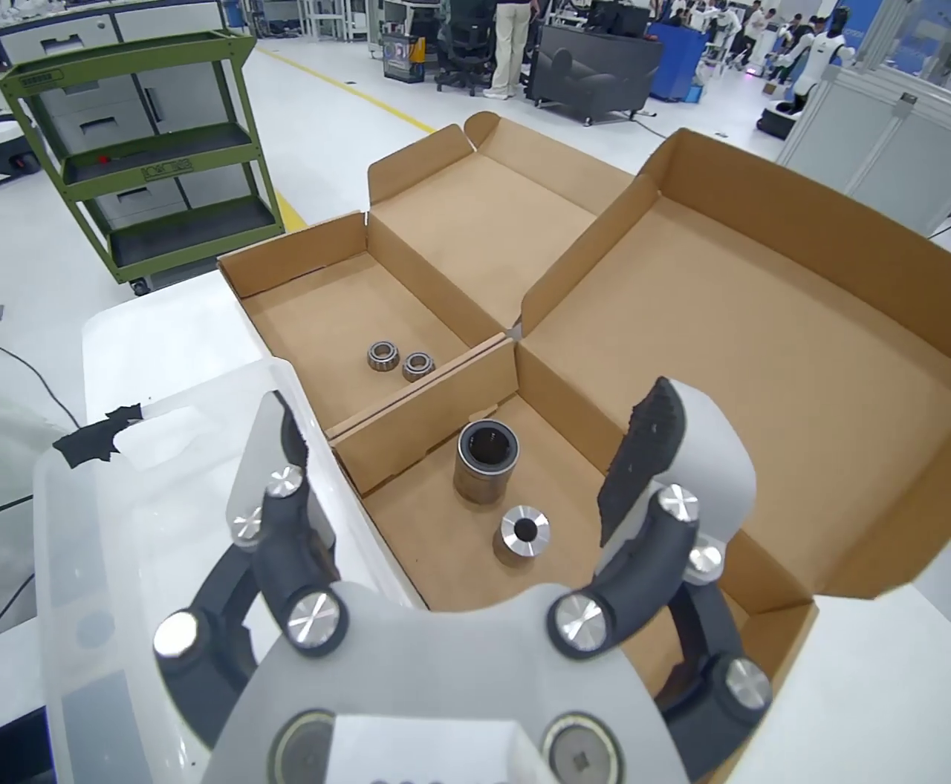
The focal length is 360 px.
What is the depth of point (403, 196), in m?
0.513
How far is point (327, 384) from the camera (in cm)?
40.3
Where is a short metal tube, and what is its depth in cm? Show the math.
Pixel: (487, 450)
Edges: (456, 456), (513, 467)
Size in pixels = sqrt((513 - 456)^2 + (467 - 456)^2) = 58 px
Actual size ≈ 4.6 cm
Distance from the camera = focal length * actual size / size in pixels = 360 * 4.6 / 58 = 28.6 cm
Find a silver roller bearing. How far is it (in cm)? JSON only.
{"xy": [381, 355], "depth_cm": 42.7}
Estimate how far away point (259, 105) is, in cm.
276.7
